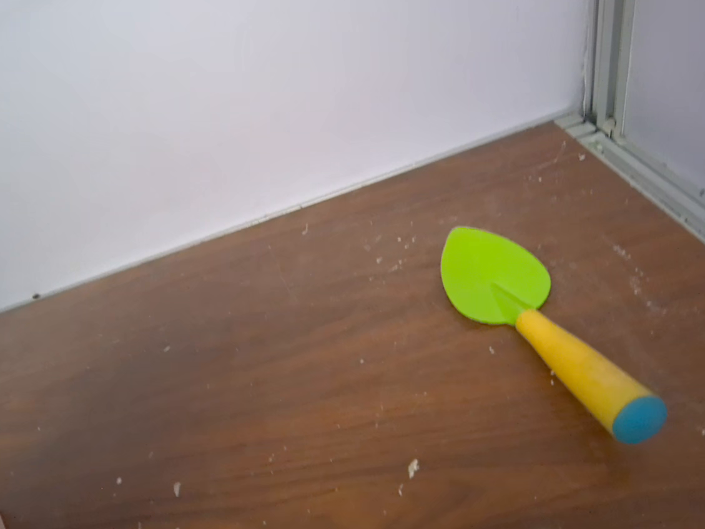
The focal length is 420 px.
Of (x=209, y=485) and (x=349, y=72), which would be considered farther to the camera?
(x=349, y=72)

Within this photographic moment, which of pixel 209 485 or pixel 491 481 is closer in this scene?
pixel 491 481

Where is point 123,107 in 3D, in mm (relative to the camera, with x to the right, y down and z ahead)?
(-282, -179, 502)

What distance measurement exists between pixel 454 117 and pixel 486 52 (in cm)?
6.9

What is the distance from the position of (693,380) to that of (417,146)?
0.38 meters

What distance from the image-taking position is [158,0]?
0.45 meters

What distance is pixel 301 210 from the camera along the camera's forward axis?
56.5 cm

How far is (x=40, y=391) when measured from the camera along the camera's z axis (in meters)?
0.41

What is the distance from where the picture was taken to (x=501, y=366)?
0.30m

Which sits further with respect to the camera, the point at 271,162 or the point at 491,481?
the point at 271,162

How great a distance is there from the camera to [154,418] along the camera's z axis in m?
0.34

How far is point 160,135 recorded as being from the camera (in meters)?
0.52

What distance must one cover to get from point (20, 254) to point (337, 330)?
543 millimetres

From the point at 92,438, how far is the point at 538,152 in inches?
20.74

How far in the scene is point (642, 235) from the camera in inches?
14.15

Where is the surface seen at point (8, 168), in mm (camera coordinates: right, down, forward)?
(-462, -121, 522)

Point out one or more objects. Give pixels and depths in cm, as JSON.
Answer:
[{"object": "green trowel", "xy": [534, 315], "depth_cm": 30.5}]

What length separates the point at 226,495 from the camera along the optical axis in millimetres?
267
